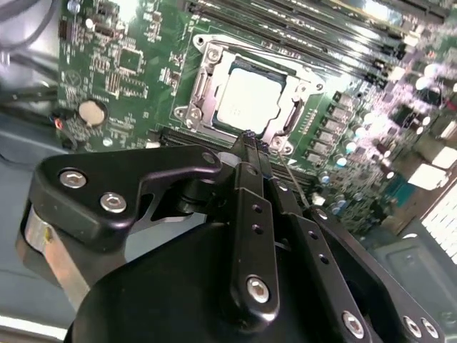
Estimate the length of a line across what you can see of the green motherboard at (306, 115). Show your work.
True size ≈ 29.6 cm
Endpoints: (75, 115), (452, 115)
Apparent size = 452 - 75 = 377 px
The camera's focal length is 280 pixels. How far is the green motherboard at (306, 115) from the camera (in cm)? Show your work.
Depth = focal length * true size / apparent size = 280 * 29.6 / 377 = 22.0 cm
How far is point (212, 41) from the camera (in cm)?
19.6
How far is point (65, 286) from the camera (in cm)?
6.9
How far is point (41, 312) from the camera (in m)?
0.13
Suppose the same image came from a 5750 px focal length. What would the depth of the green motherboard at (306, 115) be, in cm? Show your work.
Depth = focal length * true size / apparent size = 5750 * 29.6 / 377 = 451.5 cm
